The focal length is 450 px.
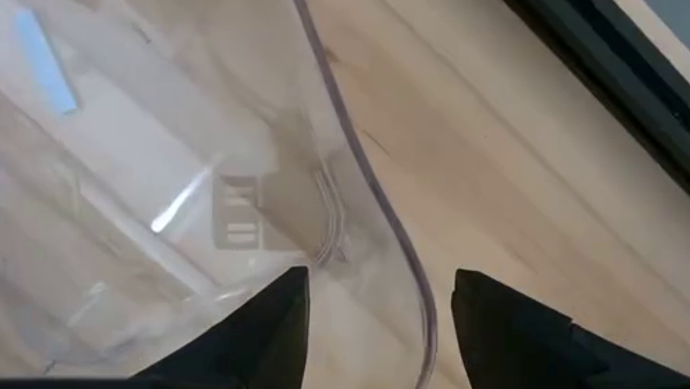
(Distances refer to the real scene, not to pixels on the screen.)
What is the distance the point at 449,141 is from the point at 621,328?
0.12 metres

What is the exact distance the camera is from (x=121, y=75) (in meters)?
0.18

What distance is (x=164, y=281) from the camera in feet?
0.63

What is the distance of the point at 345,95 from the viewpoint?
7.43 inches

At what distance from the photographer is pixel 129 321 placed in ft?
0.63

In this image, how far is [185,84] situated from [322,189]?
0.07 m

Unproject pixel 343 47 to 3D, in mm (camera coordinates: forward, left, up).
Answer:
(187, 1, 60)

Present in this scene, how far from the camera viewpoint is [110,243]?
189 mm

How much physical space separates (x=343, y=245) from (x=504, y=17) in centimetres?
11.7

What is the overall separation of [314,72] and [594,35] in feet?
0.36

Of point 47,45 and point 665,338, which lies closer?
point 47,45

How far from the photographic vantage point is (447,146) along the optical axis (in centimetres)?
19.3

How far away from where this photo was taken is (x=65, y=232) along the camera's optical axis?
188mm

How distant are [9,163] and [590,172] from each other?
247mm

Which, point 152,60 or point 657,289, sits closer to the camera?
point 152,60

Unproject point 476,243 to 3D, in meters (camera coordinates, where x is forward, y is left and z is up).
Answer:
(0.199, -0.058, -0.022)

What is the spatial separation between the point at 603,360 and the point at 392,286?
13.8 cm

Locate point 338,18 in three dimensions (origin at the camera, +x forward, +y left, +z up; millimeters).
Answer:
(185, 3, 71)

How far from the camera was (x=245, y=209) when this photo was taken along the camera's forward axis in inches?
7.53

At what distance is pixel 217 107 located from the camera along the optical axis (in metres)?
0.19
